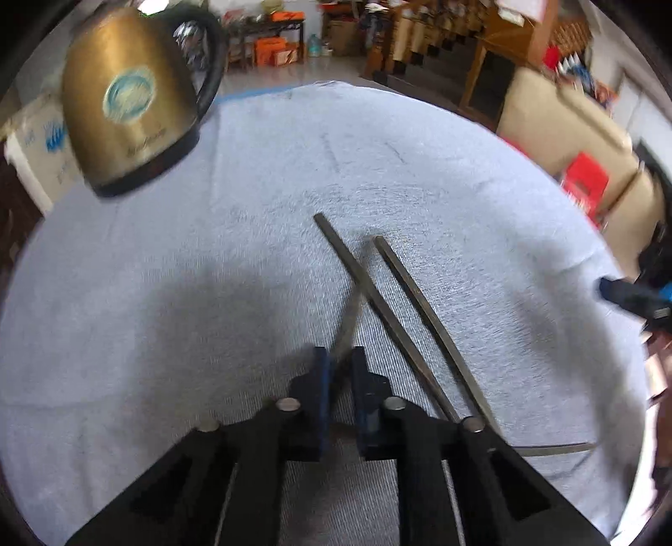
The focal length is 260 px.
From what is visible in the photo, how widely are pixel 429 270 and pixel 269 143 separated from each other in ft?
0.683

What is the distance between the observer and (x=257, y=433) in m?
0.064

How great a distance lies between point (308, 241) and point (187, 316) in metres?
0.094

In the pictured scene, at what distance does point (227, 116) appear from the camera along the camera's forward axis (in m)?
0.281

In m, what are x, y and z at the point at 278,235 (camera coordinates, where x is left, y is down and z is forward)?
(0.039, -0.037, 0.175)

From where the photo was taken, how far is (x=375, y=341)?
142mm

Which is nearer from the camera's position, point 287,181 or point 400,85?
point 287,181

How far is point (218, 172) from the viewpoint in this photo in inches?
8.33

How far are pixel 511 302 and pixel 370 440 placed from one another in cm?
15.5

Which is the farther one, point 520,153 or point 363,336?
point 520,153

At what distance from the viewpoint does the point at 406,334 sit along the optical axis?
0.143 metres

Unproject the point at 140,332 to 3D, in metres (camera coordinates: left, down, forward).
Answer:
(0.128, 0.029, 0.133)

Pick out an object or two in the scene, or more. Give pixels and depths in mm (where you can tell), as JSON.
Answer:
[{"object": "grey tablecloth", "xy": [168, 294], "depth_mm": 148}, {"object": "brass-coloured kettle", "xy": [130, 96]}]

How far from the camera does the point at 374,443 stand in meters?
0.068

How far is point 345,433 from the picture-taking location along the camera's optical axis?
0.380ft

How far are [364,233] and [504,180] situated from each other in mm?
216

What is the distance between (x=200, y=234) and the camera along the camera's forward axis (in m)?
0.173
